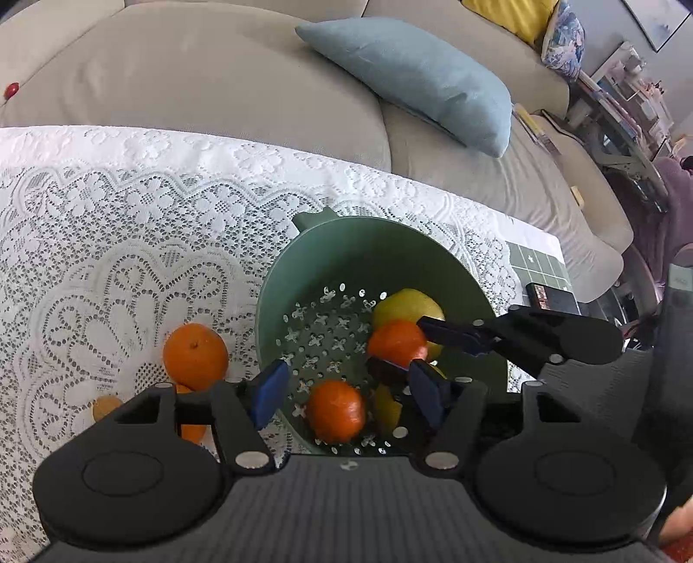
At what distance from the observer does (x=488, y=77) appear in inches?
21.91

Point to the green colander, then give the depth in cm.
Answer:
(467, 277), 26.5 cm

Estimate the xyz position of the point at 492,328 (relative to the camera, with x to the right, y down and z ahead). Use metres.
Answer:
(0.089, 0.024, 0.184)

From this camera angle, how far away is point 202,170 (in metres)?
0.303

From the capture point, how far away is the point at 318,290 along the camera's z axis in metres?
0.282

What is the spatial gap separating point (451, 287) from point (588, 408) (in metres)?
0.173

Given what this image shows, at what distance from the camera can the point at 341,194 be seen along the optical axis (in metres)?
0.363

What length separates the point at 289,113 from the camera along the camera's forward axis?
0.409 m

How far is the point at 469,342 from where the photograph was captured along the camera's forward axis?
7.61 inches

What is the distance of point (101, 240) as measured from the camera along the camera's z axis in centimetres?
22.7

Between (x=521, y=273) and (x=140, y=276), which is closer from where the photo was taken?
(x=140, y=276)

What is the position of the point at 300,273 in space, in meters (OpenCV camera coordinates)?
(-0.036, -0.012, 0.243)

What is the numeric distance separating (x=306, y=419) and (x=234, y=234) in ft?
0.580

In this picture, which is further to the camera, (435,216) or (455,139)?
(455,139)

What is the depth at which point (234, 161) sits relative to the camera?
0.328m

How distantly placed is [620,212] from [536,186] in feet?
1.891

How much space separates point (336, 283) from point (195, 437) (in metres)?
0.176

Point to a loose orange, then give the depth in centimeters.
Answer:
(337,411), 20.6 centimeters
